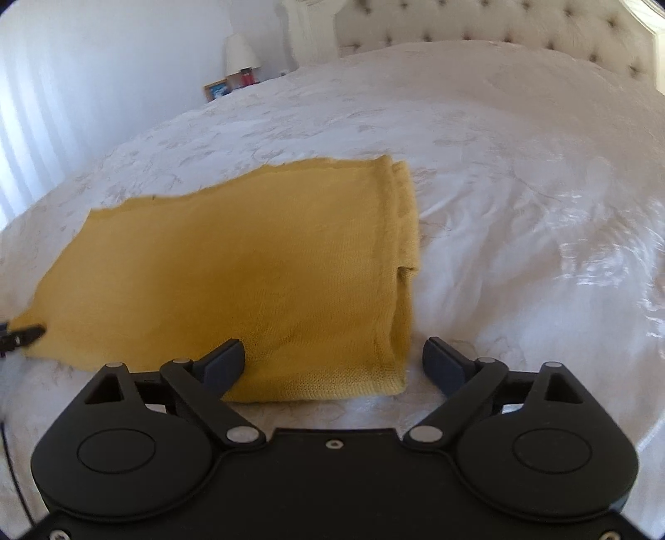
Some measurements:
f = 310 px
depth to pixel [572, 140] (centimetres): 30.0
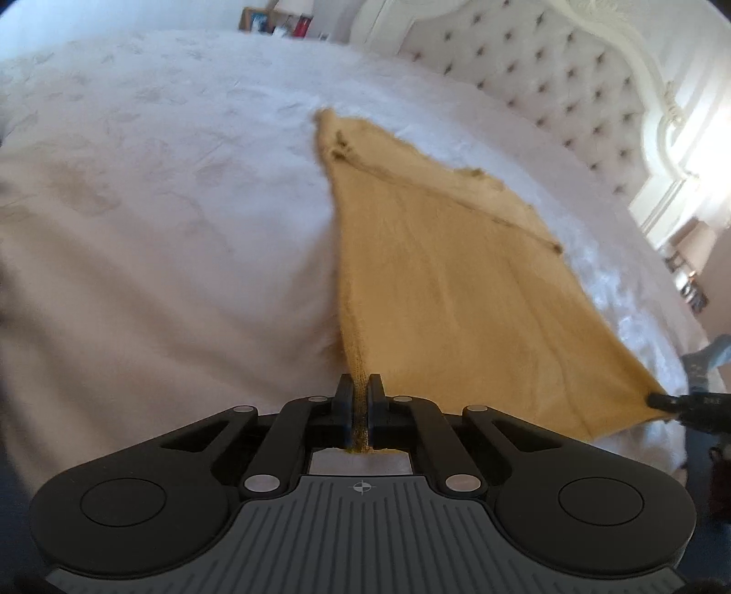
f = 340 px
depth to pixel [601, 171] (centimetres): 116.4
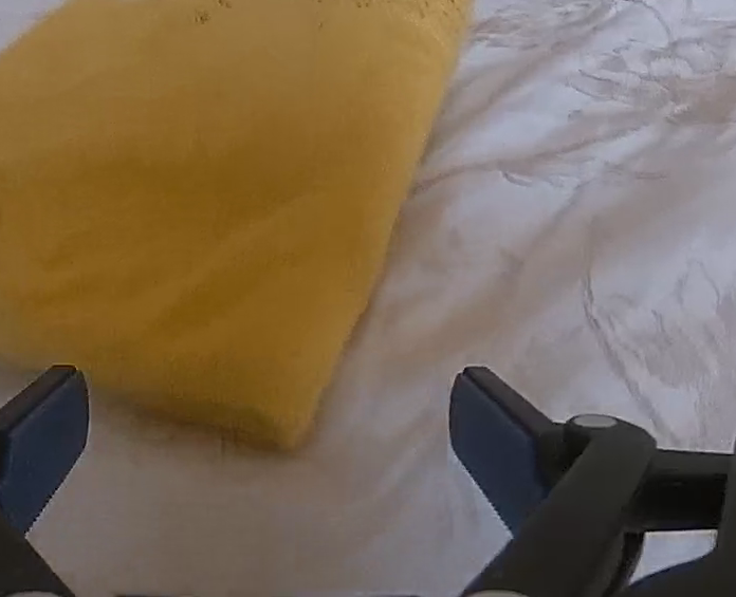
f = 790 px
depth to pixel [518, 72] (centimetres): 28.9
